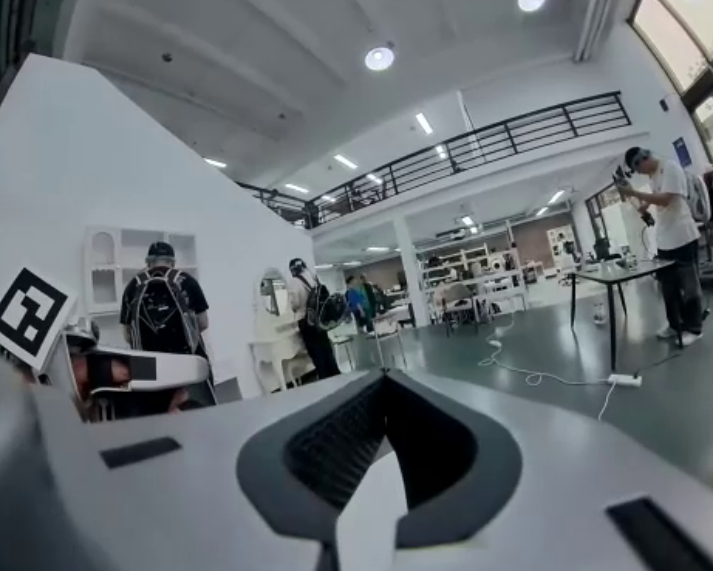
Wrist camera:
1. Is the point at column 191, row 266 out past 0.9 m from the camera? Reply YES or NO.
YES.
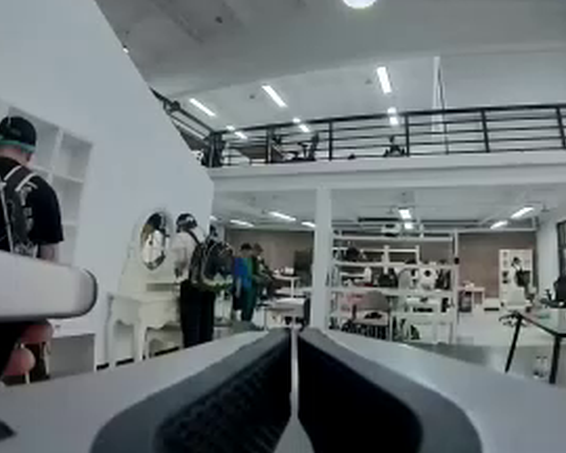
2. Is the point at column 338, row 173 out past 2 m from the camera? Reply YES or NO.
YES.
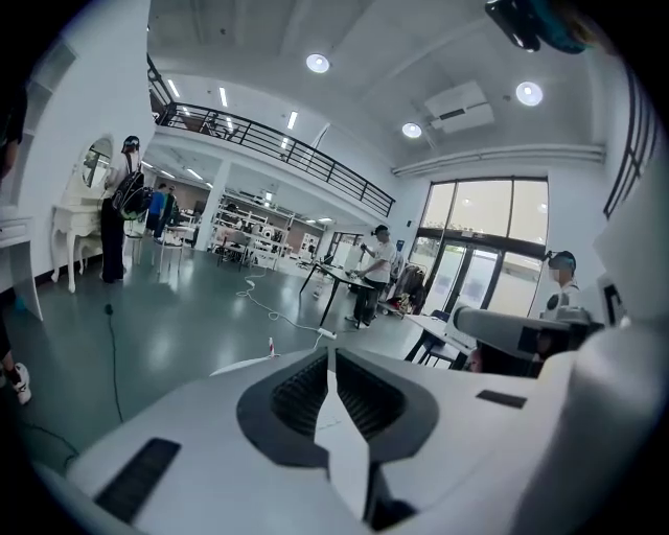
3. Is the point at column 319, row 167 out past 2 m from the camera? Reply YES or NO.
YES.
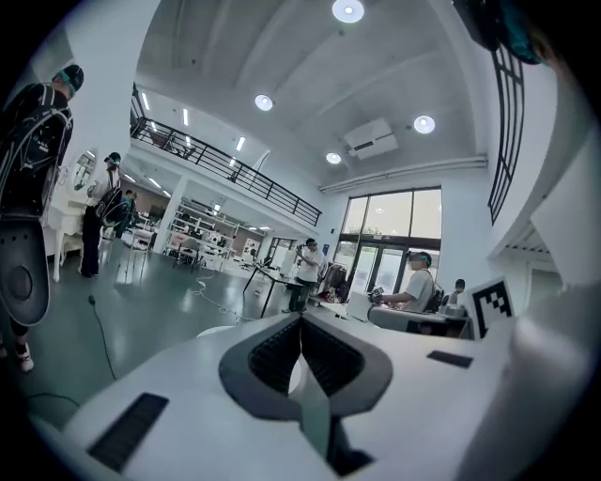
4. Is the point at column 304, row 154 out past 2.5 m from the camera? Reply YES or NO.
YES.
